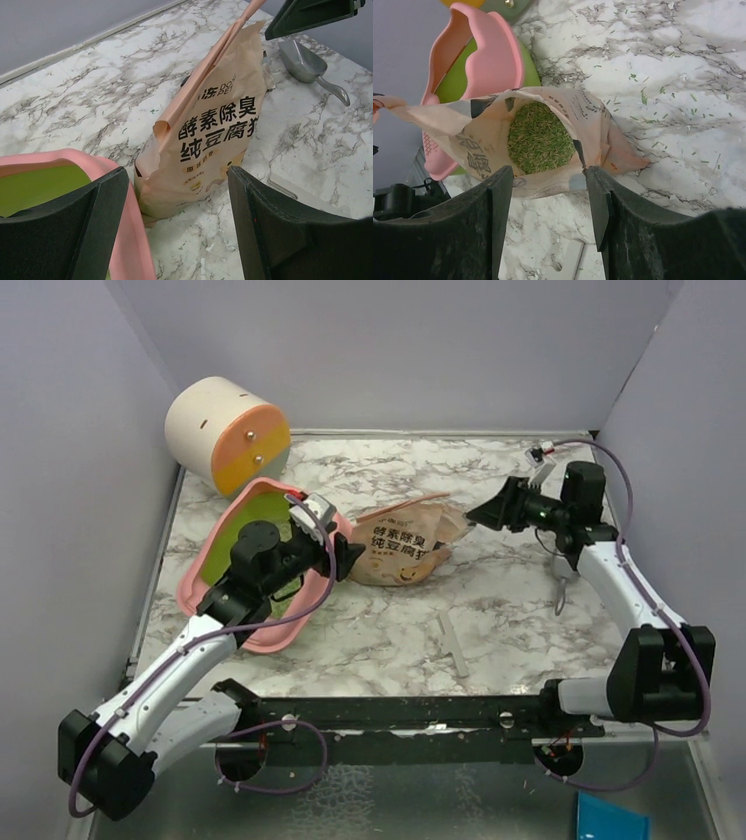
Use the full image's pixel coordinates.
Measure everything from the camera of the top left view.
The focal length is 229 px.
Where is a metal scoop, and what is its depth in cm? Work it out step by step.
Pixel: (303, 61)
Endpoints: (307, 83), (323, 60)
Size in the image = √((323 - 307)² + (83 - 60)²) = 28 px
True size ≈ 7.0 cm
Distance from the camera = focal length × true size / size in the image = 229 × 7.0 / 28 = 57.2 cm
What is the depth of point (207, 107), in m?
0.220
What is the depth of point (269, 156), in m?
0.442
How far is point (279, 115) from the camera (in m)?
0.497
